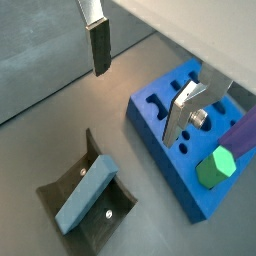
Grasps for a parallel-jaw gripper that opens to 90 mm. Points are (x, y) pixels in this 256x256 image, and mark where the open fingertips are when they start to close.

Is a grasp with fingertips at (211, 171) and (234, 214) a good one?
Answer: No

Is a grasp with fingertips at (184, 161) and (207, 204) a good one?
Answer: No

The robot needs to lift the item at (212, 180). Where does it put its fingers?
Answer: [[202, 150], [223, 189]]

